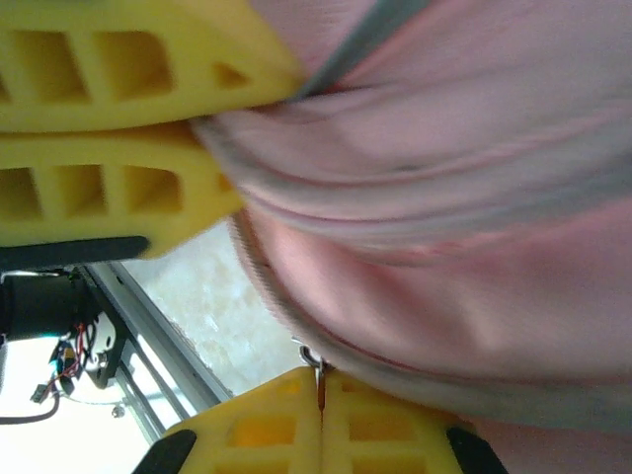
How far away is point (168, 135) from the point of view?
72 mm

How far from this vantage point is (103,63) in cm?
6.1

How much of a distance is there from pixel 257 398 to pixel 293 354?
14.9cm

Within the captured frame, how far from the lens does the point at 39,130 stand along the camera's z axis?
64 millimetres

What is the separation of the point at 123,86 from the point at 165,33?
1.1 centimetres

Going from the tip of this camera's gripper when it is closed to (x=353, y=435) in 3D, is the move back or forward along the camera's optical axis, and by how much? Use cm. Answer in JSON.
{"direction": "back", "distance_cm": 2.2}

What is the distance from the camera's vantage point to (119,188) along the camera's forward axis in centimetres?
7.2

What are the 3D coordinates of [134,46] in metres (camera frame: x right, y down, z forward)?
(-0.030, -0.032, 0.064)

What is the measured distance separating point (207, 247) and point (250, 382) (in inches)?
3.87

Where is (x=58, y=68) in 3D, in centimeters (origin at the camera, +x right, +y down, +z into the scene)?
(-4.1, -2.8, 6.2)

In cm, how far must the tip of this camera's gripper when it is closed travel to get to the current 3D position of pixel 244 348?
16.3

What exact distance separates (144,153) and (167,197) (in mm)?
11

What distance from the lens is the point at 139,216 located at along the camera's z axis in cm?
7.6

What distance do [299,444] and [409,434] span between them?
0.061 ft

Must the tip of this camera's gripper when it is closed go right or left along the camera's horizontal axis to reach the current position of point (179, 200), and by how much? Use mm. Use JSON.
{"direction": "left", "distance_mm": 28}

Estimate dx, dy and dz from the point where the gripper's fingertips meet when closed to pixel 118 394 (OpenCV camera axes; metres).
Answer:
(-0.179, 0.102, 0.252)

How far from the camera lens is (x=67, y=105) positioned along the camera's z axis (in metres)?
0.062

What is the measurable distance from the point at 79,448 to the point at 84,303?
0.481ft

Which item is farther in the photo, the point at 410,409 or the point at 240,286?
the point at 240,286

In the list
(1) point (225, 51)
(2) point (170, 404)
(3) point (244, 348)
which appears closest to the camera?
(1) point (225, 51)

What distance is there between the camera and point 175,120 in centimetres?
7.4

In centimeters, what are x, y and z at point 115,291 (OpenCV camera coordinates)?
(-19.0, 4.8, 36.5)

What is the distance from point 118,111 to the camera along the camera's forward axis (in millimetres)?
65

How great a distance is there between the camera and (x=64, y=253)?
3.00 inches

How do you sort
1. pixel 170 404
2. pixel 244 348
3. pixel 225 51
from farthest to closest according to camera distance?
pixel 170 404, pixel 244 348, pixel 225 51

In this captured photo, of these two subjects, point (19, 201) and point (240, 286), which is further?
point (240, 286)

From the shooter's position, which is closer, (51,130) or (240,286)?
(51,130)
